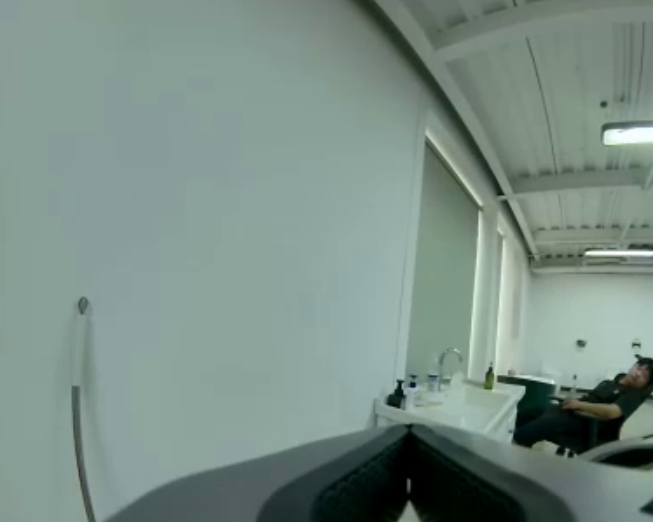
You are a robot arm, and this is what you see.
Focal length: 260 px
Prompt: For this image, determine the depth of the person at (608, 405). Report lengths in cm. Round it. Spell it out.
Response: Eighty-five centimetres

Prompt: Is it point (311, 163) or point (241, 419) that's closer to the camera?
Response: Point (241, 419)

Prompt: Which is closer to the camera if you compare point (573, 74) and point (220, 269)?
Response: Point (220, 269)

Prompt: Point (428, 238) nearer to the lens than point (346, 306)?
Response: No

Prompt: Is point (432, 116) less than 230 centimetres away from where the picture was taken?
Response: Yes

